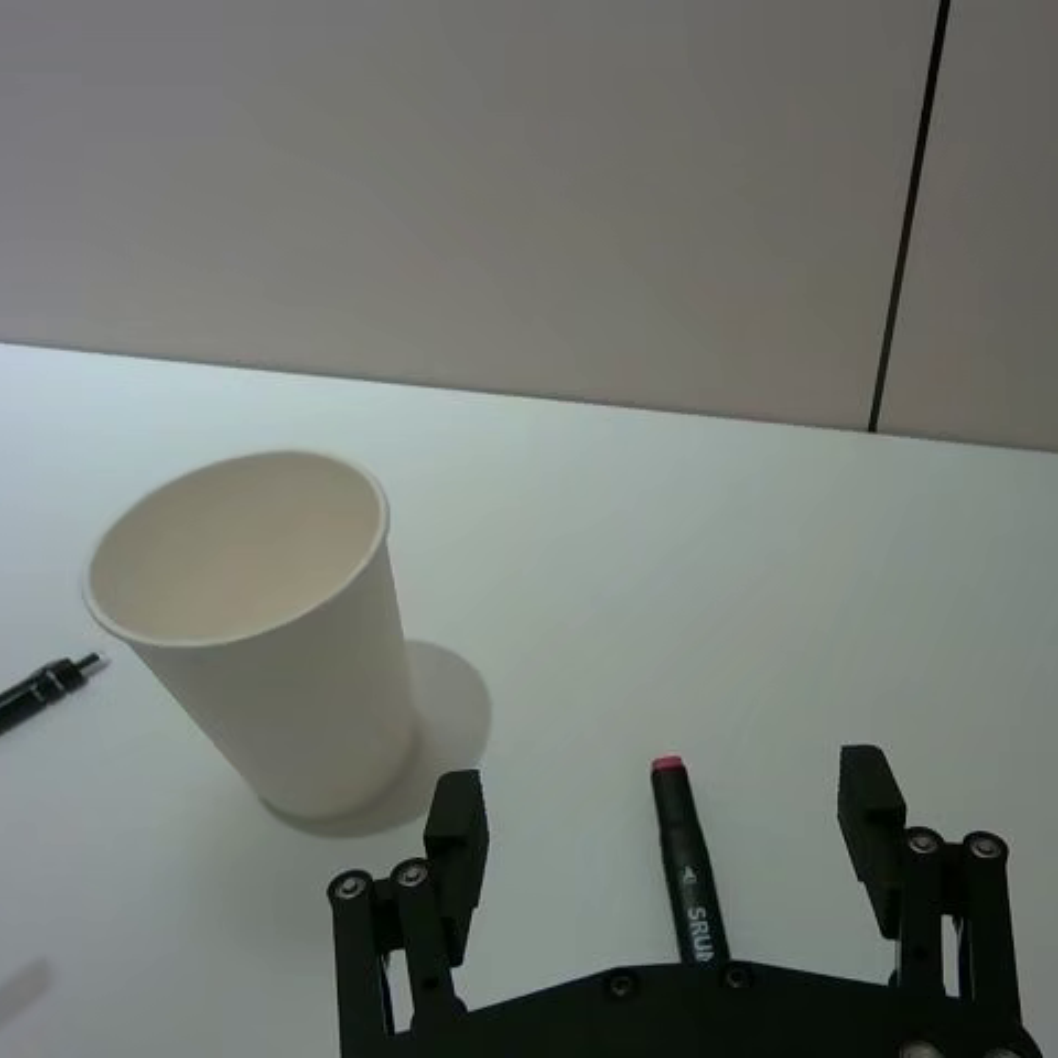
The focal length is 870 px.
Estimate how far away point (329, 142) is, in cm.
43.9
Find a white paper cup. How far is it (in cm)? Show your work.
Pixel: (245, 583)
Opposite edges: (172, 481), (412, 740)
Size in the image = sqrt((412 - 172)**2 + (740 - 481)**2) = 353 px
Real size ~ 12.2 cm
Depth = focal length * real size / size in the image = 870 * 12.2 / 353 = 30.1 cm
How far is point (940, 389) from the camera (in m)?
0.453
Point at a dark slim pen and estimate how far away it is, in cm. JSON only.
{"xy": [702, 942], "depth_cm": 26.3}
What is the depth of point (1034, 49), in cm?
34.1
